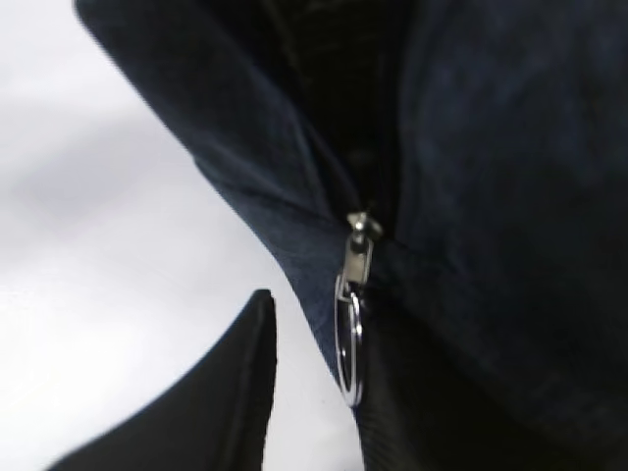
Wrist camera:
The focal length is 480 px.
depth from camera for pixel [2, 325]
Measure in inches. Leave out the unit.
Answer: 7.8
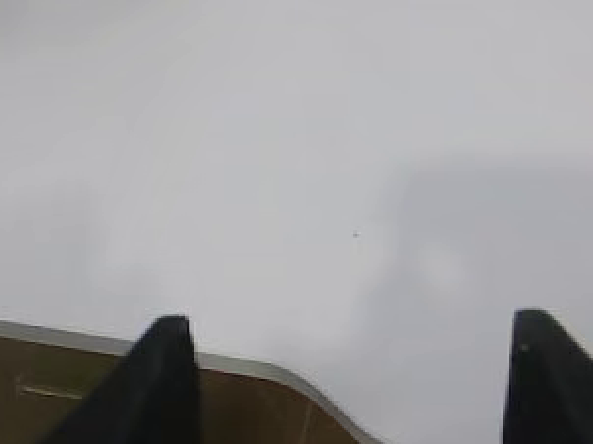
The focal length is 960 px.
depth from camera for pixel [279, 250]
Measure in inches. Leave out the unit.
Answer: 15.5
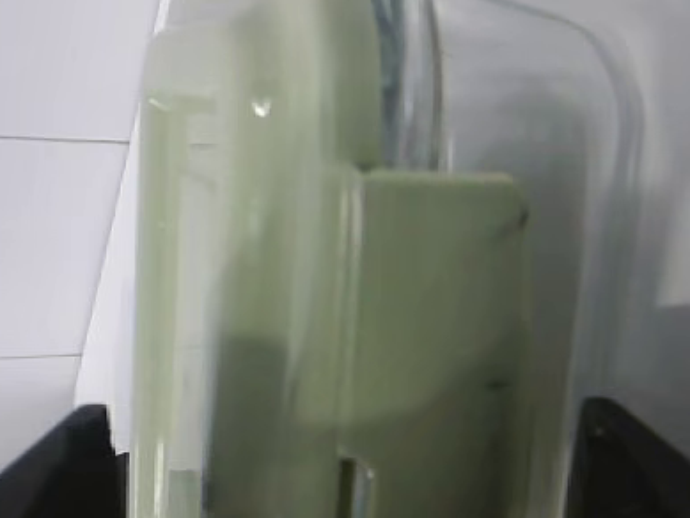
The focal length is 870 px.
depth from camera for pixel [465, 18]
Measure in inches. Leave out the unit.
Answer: 7.0
